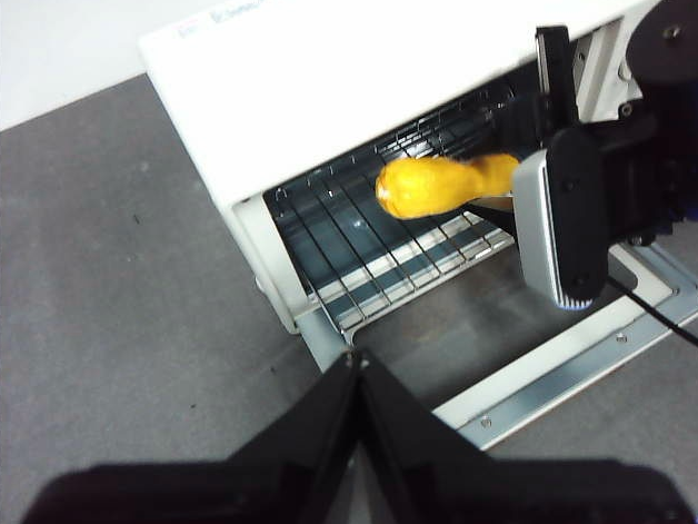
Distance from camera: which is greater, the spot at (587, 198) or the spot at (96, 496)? the spot at (587, 198)
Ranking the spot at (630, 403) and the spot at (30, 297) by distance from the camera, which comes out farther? the spot at (30, 297)
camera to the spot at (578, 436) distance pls about 37.8 cm
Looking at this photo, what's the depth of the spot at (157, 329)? about 49.3 cm
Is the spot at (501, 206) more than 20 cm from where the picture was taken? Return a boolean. true
